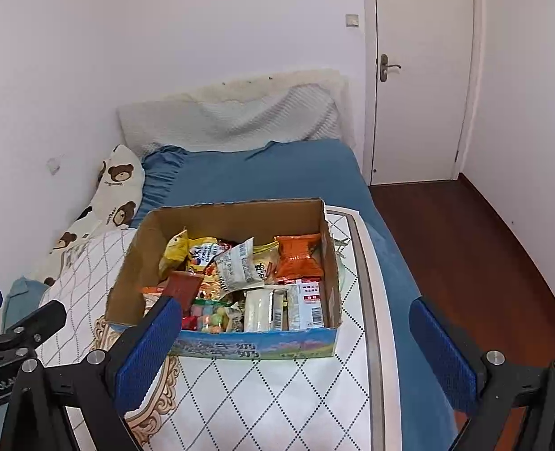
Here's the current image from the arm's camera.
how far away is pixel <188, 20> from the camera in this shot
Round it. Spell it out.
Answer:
One hundred twenty-nine centimetres.
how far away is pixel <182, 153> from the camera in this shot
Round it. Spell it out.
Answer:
One hundred seventy-three centimetres.
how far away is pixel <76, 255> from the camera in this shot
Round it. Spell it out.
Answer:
Sixty-one centimetres.
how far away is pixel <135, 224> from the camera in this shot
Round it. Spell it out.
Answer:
One hundred twenty-eight centimetres.
